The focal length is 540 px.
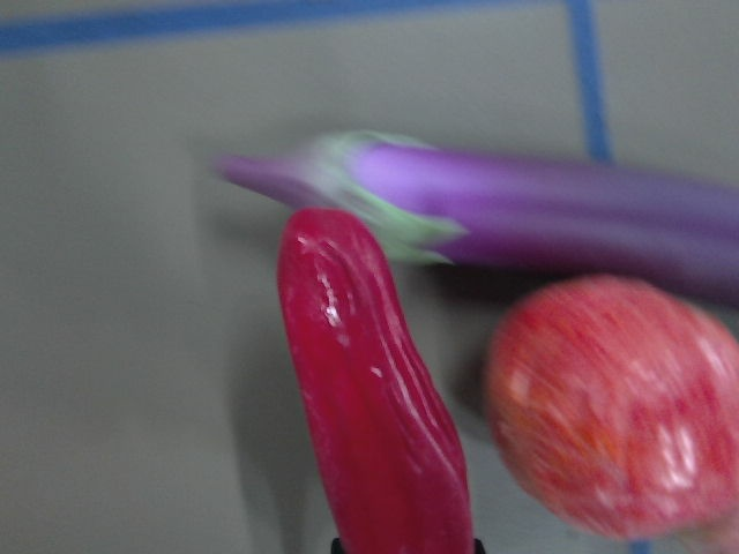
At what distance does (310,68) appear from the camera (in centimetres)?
18.7

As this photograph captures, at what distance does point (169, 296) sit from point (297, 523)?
0.322 feet

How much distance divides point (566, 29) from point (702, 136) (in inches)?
2.68

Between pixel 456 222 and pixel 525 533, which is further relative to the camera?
pixel 525 533

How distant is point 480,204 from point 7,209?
0.520 ft

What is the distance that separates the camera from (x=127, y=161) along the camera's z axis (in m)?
0.183

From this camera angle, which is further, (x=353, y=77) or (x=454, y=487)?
(x=353, y=77)

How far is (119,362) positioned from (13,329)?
37 millimetres

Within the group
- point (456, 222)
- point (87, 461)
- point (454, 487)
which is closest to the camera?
point (454, 487)

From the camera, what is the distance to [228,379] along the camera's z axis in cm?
19.5

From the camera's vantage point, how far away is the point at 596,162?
0.662ft

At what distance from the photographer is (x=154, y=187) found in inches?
7.28

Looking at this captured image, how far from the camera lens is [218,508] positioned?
20.0 centimetres

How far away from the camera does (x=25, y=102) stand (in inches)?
6.99

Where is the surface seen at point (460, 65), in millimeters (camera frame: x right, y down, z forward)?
(32, -77, 192)

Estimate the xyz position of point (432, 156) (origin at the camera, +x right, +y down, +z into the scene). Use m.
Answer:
(0.021, -0.041, 0.180)

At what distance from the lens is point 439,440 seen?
5.33 inches

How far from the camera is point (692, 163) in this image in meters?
0.206

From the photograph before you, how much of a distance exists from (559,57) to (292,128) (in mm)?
101

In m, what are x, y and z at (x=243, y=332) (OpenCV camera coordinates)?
(-0.046, 0.019, 0.193)

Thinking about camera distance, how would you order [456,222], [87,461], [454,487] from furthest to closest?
[87,461] > [456,222] > [454,487]

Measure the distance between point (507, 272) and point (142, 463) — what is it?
0.151 meters

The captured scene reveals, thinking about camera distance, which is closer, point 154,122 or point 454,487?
point 454,487
